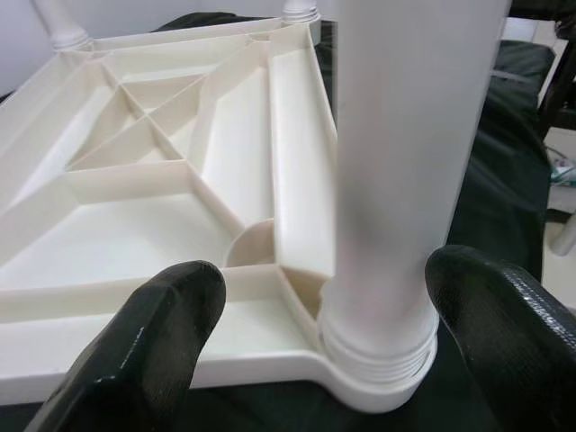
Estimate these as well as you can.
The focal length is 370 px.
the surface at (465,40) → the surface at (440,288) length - 57 millimeters
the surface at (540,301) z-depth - 66 millimeters
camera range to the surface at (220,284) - 100 millimeters
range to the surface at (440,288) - 93 millimeters
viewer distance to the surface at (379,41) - 71 millimeters
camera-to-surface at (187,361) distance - 79 millimeters
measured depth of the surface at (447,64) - 71 millimeters
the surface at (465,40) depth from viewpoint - 69 millimeters
